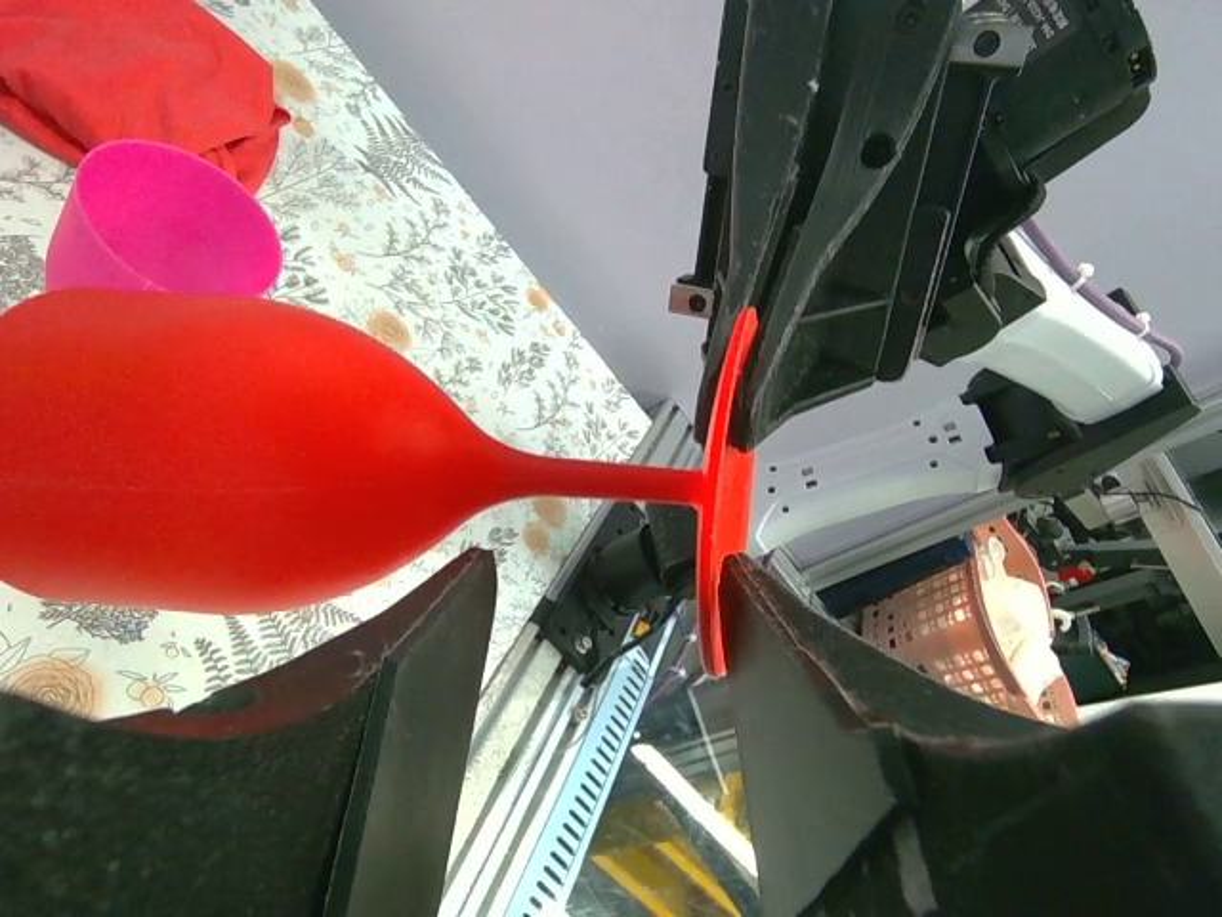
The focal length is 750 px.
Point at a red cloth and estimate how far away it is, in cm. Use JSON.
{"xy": [96, 71], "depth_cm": 46.8}
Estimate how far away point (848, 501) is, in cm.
56.0
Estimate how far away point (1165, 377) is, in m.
0.445
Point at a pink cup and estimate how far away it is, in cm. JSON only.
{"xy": [155, 218], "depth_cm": 34.8}
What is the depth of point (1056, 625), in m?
1.310
